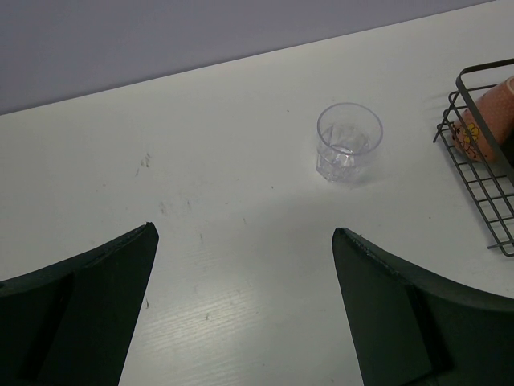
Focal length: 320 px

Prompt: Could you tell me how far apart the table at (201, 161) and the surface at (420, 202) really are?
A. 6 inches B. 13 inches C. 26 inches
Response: B.

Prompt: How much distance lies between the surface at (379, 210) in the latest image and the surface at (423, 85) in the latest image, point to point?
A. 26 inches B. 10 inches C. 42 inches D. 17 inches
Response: B.

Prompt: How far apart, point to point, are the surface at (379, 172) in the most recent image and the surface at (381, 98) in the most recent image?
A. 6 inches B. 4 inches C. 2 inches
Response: A.

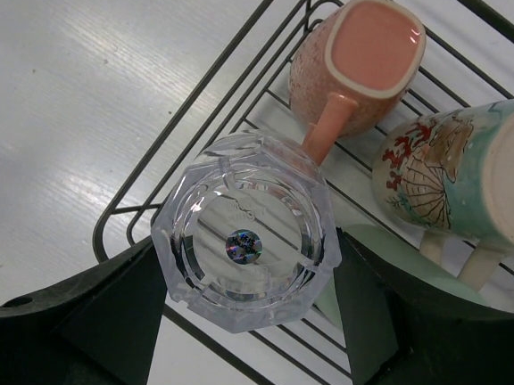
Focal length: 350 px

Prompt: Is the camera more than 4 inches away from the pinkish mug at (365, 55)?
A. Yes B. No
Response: A.

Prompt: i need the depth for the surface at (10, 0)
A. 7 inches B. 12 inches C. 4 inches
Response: B.

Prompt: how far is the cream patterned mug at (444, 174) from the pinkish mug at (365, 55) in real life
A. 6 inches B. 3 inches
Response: B.

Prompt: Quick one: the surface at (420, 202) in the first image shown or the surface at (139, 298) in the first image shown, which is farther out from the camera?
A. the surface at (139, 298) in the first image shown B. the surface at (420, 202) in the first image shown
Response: B.

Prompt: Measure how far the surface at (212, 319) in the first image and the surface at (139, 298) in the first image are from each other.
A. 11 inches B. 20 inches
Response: A.

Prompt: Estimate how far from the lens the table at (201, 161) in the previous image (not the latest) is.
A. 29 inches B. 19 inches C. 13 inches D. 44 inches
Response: B.

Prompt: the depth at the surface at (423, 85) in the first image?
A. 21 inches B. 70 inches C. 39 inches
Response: A.

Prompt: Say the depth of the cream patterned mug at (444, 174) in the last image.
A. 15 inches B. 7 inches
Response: B.

